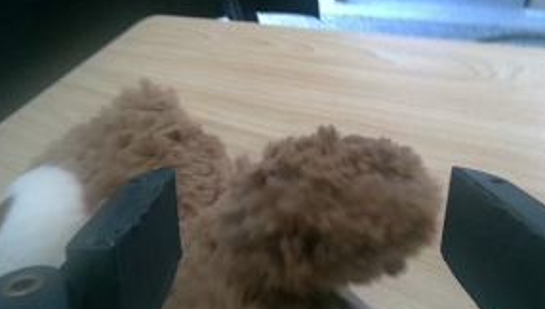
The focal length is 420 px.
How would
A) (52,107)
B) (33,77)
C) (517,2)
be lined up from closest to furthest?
(52,107)
(33,77)
(517,2)

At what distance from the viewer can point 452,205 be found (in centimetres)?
9.5

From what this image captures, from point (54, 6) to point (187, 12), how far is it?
420mm

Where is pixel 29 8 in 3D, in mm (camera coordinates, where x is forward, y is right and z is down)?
(1008, -585, -351)

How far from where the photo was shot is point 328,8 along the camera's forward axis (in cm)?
183.2

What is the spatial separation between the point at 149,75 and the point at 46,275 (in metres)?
0.421

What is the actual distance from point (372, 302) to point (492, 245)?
0.150 m

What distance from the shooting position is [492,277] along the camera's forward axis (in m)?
0.081

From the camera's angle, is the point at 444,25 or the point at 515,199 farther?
the point at 444,25

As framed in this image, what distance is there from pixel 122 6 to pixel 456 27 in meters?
1.155

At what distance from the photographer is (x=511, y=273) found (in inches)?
2.98

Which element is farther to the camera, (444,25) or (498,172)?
(444,25)

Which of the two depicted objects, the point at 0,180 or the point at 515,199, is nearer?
the point at 515,199

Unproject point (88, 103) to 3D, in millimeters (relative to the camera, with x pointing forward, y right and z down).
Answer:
(451, -199, -54)

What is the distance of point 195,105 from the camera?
1.299ft

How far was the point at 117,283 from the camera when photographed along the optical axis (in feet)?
0.225

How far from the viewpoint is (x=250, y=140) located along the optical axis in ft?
1.110

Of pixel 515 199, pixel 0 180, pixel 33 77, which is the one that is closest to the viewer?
pixel 515 199

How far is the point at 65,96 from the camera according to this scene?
47.9 cm

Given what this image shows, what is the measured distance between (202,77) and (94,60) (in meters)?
0.189

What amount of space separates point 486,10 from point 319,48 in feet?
4.643

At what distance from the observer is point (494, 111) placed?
29.6 cm

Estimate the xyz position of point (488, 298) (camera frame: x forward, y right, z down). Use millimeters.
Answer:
(82, 44, 29)
